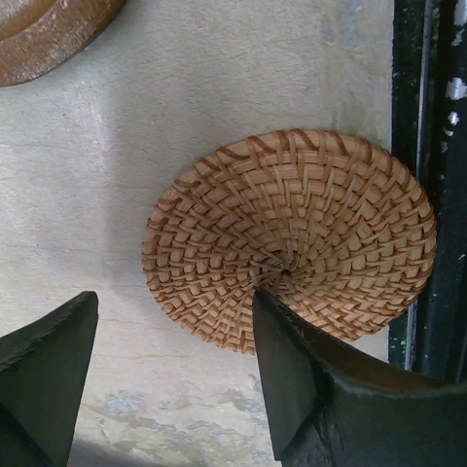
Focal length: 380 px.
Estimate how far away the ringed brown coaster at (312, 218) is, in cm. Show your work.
Physical span ≈ 10.3 cm
Edges: (142, 259), (434, 219)
Span in pixels = √((434 − 142)² + (259 − 219)²) = 295 px
Depth = focal length × physical span / span in pixels = 380 × 10.3 / 295 = 13.3 cm
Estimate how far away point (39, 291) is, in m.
0.166
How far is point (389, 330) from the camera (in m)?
0.171
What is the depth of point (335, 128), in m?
0.115
